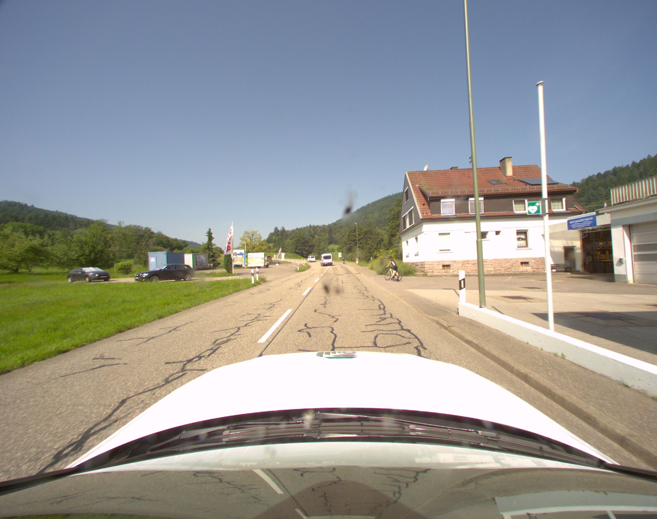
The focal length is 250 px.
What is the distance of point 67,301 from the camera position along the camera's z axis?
1139 centimetres

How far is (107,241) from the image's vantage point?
145 ft

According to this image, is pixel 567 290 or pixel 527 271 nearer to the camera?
pixel 567 290

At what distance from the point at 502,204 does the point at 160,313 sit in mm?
24696

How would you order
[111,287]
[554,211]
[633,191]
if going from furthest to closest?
[554,211], [111,287], [633,191]

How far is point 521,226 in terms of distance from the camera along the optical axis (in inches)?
822

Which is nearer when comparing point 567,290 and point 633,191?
point 567,290

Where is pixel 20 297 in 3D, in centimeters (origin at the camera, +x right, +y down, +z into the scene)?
(-1776, 223, 1396)

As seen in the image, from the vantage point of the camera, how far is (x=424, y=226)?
21399 mm

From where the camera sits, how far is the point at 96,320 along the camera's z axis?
26.1 feet

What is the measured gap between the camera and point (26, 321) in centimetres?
778

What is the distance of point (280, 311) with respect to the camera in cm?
732

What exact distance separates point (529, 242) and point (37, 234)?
57.3 m

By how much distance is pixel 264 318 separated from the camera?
259 inches

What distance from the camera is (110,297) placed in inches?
475

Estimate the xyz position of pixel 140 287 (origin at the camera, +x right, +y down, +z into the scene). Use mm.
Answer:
(-12723, 1936, 16205)

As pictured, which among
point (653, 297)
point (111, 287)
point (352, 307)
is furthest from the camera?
point (111, 287)

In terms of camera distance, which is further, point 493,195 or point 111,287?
point 493,195

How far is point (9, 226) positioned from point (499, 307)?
52.4 metres

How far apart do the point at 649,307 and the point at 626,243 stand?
8.80 meters

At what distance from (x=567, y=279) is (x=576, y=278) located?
2.42 ft

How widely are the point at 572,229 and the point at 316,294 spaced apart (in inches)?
924

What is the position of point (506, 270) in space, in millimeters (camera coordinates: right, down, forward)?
(14664, 1016, 20796)
